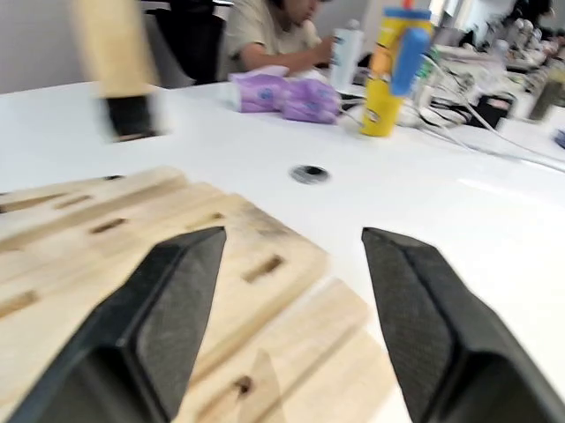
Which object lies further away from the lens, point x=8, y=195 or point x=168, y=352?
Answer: Point x=8, y=195.
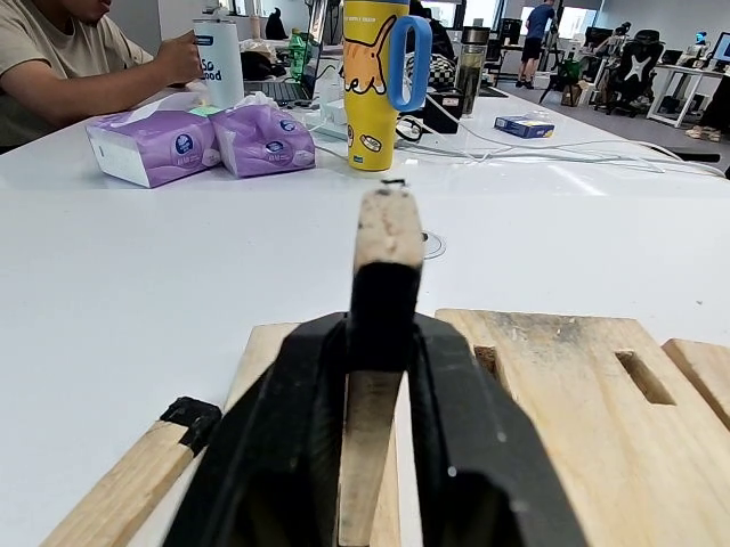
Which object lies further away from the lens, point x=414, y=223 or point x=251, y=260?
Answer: Point x=251, y=260.
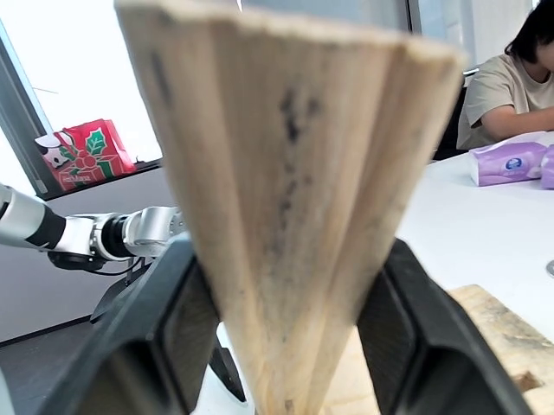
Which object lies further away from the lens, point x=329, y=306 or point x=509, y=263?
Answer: Point x=509, y=263.
